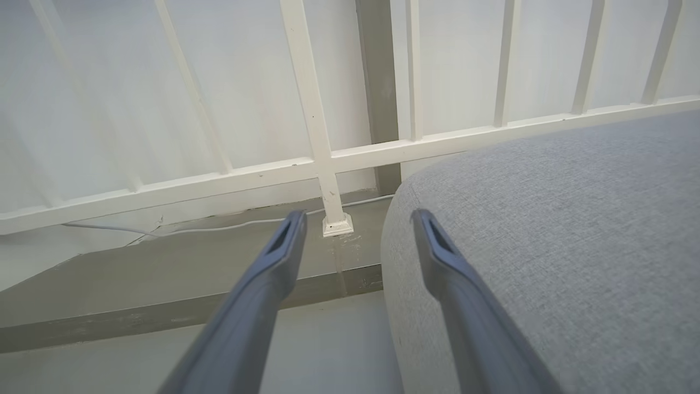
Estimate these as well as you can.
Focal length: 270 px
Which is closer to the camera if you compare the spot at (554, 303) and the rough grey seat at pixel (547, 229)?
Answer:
The spot at (554, 303).
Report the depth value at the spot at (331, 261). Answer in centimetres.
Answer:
55.1 centimetres.
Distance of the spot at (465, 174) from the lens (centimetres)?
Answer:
24.0 centimetres.
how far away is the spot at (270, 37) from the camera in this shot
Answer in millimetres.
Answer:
667 millimetres.
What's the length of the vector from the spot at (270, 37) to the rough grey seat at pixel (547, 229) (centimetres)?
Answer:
73.2 centimetres.
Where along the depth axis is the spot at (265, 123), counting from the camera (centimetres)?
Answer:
76.4 centimetres.
